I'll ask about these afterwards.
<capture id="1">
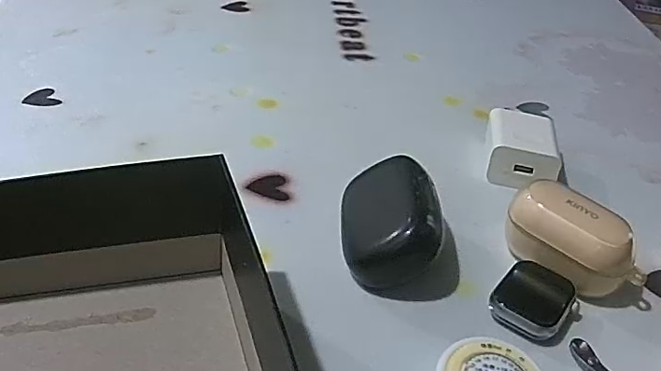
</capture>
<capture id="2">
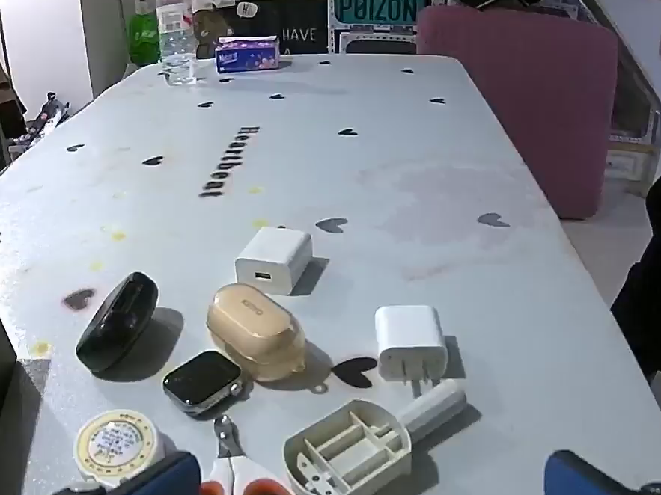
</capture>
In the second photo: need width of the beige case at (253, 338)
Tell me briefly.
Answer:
I'd put it at 0.044 metres.
